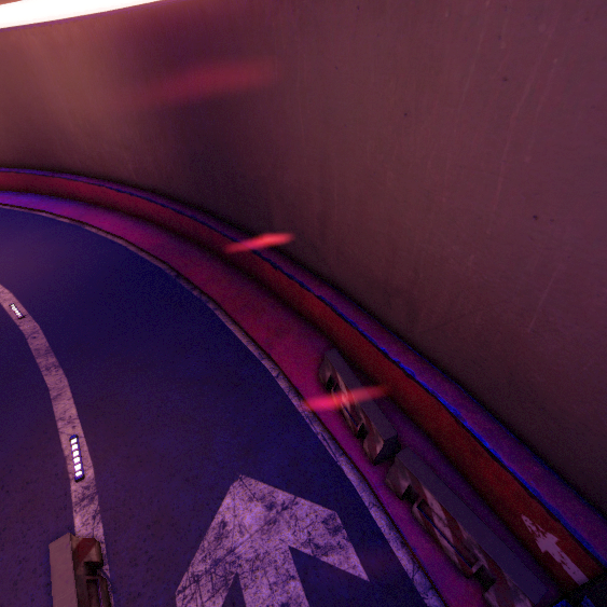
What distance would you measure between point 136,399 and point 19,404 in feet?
10.1

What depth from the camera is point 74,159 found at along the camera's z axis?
18.3 meters

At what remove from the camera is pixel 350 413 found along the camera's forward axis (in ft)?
24.3

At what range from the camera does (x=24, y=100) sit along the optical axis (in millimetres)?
17465

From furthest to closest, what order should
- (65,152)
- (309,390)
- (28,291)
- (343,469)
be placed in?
1. (65,152)
2. (28,291)
3. (309,390)
4. (343,469)

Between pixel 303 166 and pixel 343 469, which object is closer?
pixel 343 469

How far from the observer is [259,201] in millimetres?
10770

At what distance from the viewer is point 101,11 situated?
1236cm

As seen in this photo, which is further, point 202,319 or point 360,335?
point 202,319

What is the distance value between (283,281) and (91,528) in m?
7.29

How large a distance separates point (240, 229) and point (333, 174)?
5.70 meters

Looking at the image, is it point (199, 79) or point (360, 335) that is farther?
point (199, 79)

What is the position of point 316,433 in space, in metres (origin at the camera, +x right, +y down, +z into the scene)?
(0.28, 2.91, 7.64)

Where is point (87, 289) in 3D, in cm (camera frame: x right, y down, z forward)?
(-804, -51, 1265)

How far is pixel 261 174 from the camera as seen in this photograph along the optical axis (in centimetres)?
998

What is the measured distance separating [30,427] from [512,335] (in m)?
10.5

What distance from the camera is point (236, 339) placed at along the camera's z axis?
10.1m

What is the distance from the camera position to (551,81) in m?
3.79

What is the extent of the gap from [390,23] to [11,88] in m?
21.3

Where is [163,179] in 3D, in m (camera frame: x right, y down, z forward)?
(-6.09, -5.35, 14.89)

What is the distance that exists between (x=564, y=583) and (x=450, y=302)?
452cm

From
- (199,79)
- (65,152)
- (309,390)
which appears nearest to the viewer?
(309,390)

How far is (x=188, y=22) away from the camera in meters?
9.21
